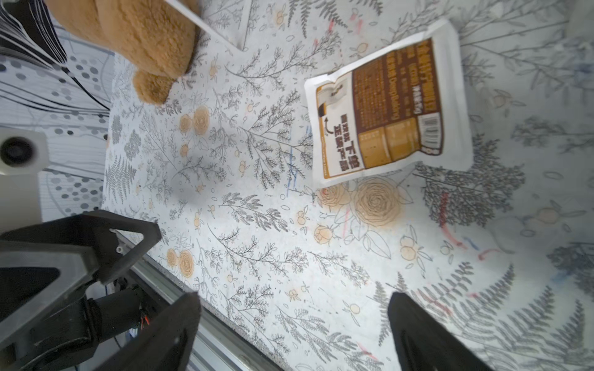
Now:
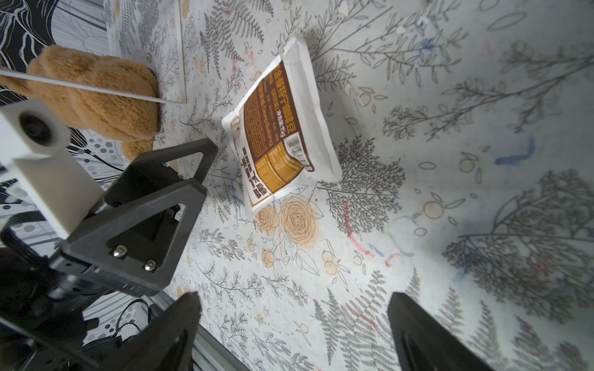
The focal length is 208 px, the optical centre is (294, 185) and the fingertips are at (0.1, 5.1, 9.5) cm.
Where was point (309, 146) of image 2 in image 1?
[447, 130]
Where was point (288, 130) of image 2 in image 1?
[426, 108]
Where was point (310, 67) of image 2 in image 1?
[457, 54]
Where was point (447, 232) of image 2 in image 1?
[558, 237]
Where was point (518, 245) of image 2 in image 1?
out of view
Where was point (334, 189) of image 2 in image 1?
[435, 179]
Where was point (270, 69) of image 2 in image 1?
[407, 43]
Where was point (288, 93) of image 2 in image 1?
[433, 72]
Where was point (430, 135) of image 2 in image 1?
[564, 149]
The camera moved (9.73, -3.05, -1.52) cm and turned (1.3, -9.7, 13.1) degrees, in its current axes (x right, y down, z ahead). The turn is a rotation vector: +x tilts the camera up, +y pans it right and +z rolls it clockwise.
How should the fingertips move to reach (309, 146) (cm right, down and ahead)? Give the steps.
Match in image 1: (447, 130)
Lens distortion: small
Corrected for the turn = (447, 130) rotated by (-1.3, 9.7, -13.1) degrees = (488, 85)
Disparity in x = 488 - 309 = 179 px
Pixels from centre = 488 - 294 = 194 px
Depth = (focal length × move right - pixels from centre × move ahead) / disparity = (208 × 9.73 - 194 × (-1.52)) / 179 = (2023.84 - (-294.88)) / 179 = 2318.72 / 179 = 13.0 cm
Right of the camera = (x - centre x) × depth / focal length = (309 - 294) × 13.0 / 208 = 0.9 cm
Down from the camera = (y - centre y) × depth / focal length = (146 - 185) × 13.0 / 208 = -2.4 cm
From the fingertips = (right, down, depth) - fingertips = (0.9, -2.4, 13.0) - (0.1, 5.1, 9.5) = (0.8, -7.5, 3.5) cm
Would closing now pinch that exact spot? no
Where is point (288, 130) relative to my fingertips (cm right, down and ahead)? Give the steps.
Match in image 1: (426, 108)
Lens distortion: small
Corrected for the turn = (426, 108) rotated by (-1.3, 9.7, -13.1) degrees = (455, 69)
Disparity in x = 455 - 288 = 167 px
Pixels from centre = 455 - 294 = 161 px
Depth = (focal length × move right - pixels from centre × move ahead) / disparity = (208 × 9.73 - 161 × (-1.52)) / 167 = (2023.84 - (-244.72)) / 167 = 2268.56 / 167 = 13.6 cm
Right of the camera ≈ -0.4 cm
Down from the camera ≈ -3.3 cm
From the fingertips = (right, down, depth) - fingertips = (-0.4, -3.3, 13.6) - (0.1, 5.1, 9.5) = (-0.5, -8.4, 4.1) cm
Would closing now pinch that exact spot? no
